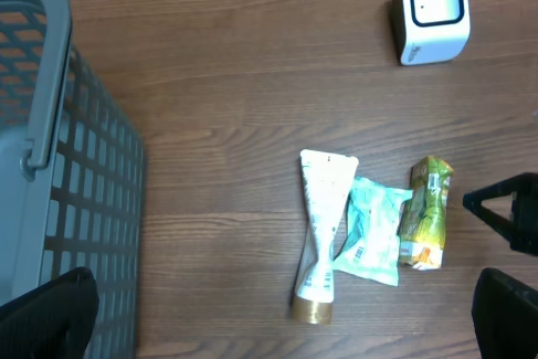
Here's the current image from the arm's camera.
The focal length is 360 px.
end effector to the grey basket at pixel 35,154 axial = 135 millimetres
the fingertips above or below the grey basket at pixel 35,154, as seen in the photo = below
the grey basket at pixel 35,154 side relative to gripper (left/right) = left
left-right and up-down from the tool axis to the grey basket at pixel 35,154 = left by 155 millimetres, down by 24 millimetres
